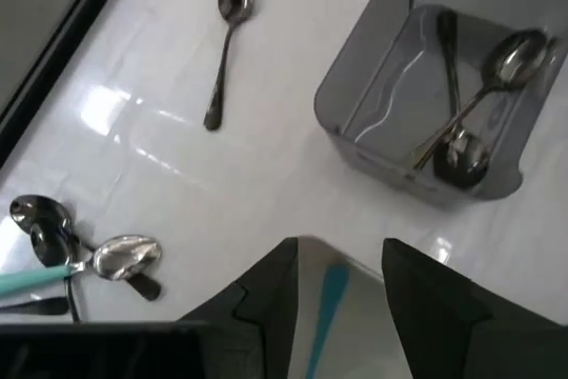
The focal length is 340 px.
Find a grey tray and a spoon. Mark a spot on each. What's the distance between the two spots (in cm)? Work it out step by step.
Grey tray: pixel (382, 98), depth ≈ 30.6 cm
Spoon: pixel (512, 63), depth ≈ 28.4 cm
Gap in the image plane ≈ 10.8 cm
Depth gap = 30.6 - 28.4 = 2.2 cm
Straight-line distance = √(gap in the image plane² + depth gap²) = √(10.8² + 2.2²) = 11.0 cm
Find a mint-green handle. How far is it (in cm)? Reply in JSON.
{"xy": [0, 285], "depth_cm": 31.9}
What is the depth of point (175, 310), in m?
0.30
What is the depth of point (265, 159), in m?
0.32
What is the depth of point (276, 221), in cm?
30.0
